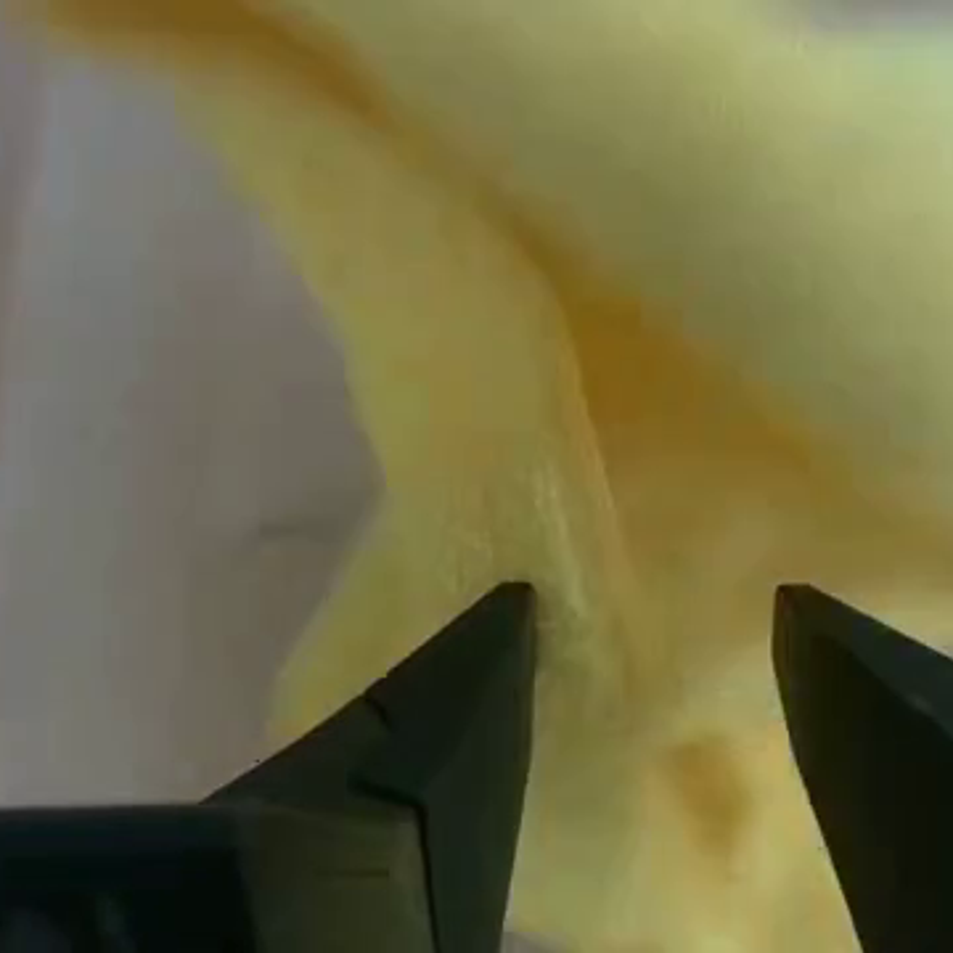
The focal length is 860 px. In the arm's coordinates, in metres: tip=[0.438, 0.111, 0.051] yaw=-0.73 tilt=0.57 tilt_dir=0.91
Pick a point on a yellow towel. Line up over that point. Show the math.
Yellow towel: pixel (737, 255)
Where the gripper would land: (667, 631)
Error right in the picture ≈ 0.012 m
Error up in the picture ≈ 0.063 m
Picture right, in the arm's axes = (cos(yaw), sin(yaw)) = (cos(-0.73), sin(-0.73)) = (0.745, -0.667)
Picture up, in the arm's axes = (-sin(yaw), cos(yaw)) = (0.667, 0.745)
Move = error right × picture right + error up × picture up = 0.012 × (0.745, -0.667) + 0.063 × (0.667, 0.745) = (0.051, 0.039) m
New position = tip + move = (0.438, 0.111) + (0.051, 0.039) = (0.489, 0.150) m
Distance to move = √(0.051² + 0.039²) = 0.064 m
Lined up to begin with (within 0.02 m)? 0.064 ≥ 0.02, so no
